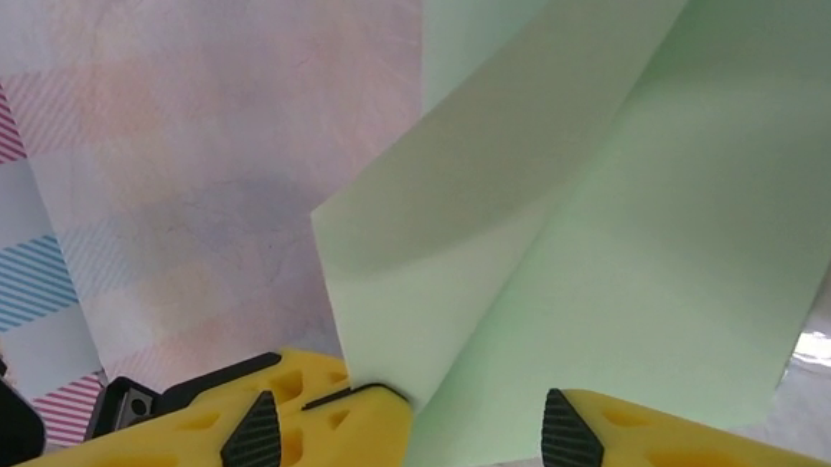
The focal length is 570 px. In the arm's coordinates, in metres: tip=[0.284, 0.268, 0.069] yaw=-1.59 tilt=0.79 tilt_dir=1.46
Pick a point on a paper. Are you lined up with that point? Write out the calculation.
Paper: pixel (622, 147)
Where the gripper would land if it went straight down: (587, 286)
Error right in the picture: about 0.004 m
Error up in the picture: about 0.035 m
Picture right, in the arm's axes = (cos(yaw), sin(yaw)) = (cos(-1.59), sin(-1.59)) = (-0.019, -1.000)
Picture up, in the arm's axes = (-sin(yaw), cos(yaw)) = (1.000, -0.019)
Move = error right * picture right + error up * picture up = 0.004 * (-0.019, -1.000) + 0.035 * (1.000, -0.019) = (0.035, -0.005) m
New position = tip + move = (0.284, 0.268) + (0.035, -0.005) = (0.319, 0.263) m
Length of the move = sqrt(0.035^2 + (-0.005)^2) = 0.035 m
Lined up (within 0.02 m)? 0.035 >= 0.02, so no
